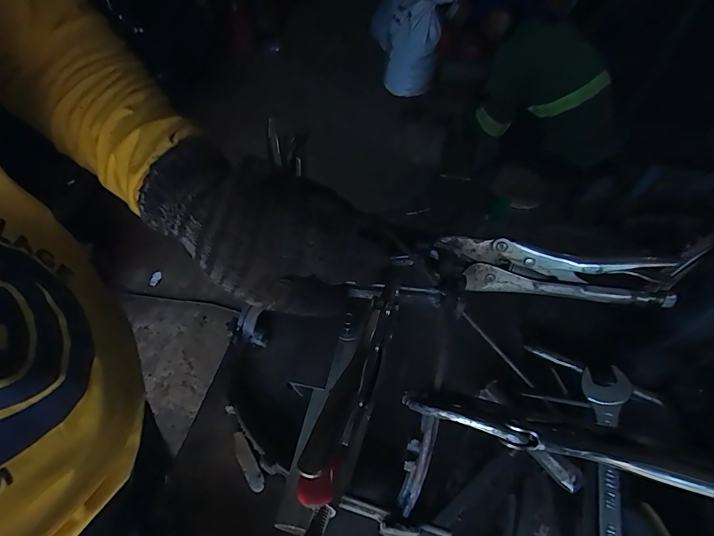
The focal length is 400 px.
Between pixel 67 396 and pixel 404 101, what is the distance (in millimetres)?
2274

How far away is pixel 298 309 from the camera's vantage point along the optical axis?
0.902 feet

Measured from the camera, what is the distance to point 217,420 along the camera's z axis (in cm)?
33.7

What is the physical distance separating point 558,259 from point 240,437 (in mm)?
285

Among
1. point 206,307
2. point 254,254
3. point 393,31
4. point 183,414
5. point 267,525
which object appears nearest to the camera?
point 254,254

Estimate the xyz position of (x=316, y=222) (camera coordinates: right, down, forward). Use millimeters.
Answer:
(-25, -28, 253)

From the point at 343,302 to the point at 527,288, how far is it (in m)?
0.144

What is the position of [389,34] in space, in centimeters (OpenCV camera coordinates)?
(17.6, -125.5, 217.1)

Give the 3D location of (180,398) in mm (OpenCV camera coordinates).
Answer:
(-527, 389, 1209)

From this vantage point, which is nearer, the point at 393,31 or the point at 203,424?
the point at 203,424

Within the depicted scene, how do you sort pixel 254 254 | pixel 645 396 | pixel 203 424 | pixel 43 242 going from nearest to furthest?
pixel 254 254
pixel 43 242
pixel 203 424
pixel 645 396

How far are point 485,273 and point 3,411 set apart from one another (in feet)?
1.032

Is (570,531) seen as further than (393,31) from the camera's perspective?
No

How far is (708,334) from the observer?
1.034 ft

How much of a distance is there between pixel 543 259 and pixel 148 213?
0.277 m

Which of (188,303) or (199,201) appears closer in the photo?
(199,201)

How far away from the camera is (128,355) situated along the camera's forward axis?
0.333 meters

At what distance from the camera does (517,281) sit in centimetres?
31.4

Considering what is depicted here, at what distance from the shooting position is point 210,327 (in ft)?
4.458

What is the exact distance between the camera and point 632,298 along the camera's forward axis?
0.993 ft

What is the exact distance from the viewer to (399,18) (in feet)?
6.733

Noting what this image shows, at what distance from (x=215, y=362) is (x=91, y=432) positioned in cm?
106.8

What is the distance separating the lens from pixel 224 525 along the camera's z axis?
0.297m
